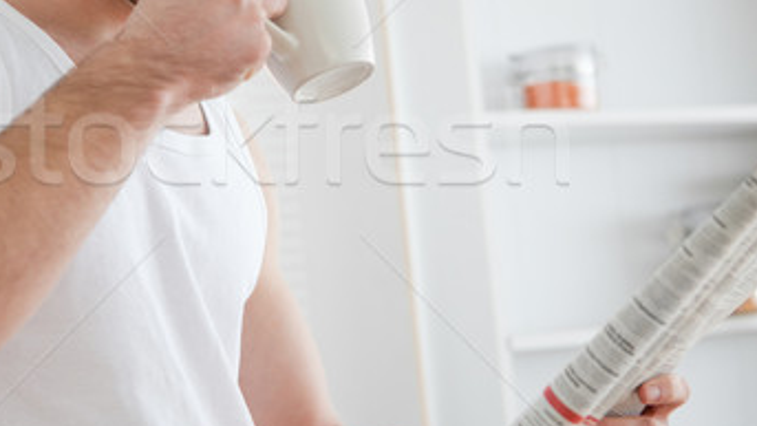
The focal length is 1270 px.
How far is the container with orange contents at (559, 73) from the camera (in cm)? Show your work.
Endpoints: (510, 75), (596, 75)
Physical size: about 14.1 cm
Size in the image = 596 - 510 = 86 px
Distance = focal length * physical size / size in the image = 1270 * 14.1 / 86 = 208.2 cm
